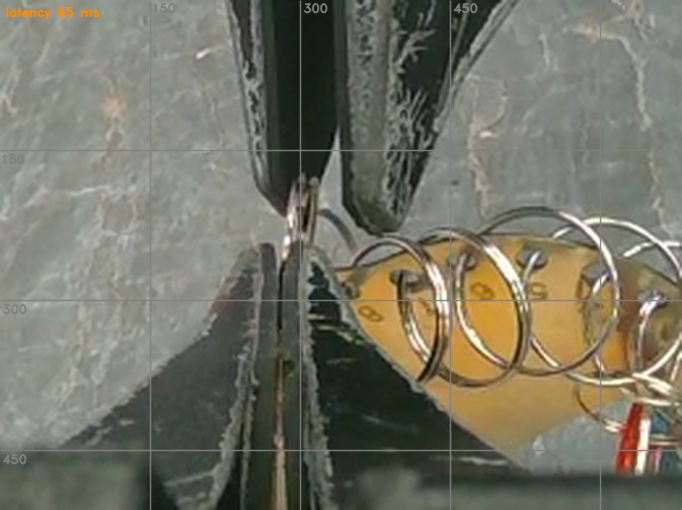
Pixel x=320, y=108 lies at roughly 16 centimetres from the camera.
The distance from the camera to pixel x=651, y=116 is 42 centimetres.
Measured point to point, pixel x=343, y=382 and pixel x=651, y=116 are 36 centimetres apart.
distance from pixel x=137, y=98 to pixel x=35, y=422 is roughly 20 centimetres
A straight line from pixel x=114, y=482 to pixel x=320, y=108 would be 13 centimetres long.
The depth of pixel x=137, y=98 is 55 centimetres.
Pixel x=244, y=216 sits 47 centimetres from the camera.
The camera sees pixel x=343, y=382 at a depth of 10 centimetres.
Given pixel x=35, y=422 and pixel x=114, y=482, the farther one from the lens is pixel x=35, y=422.
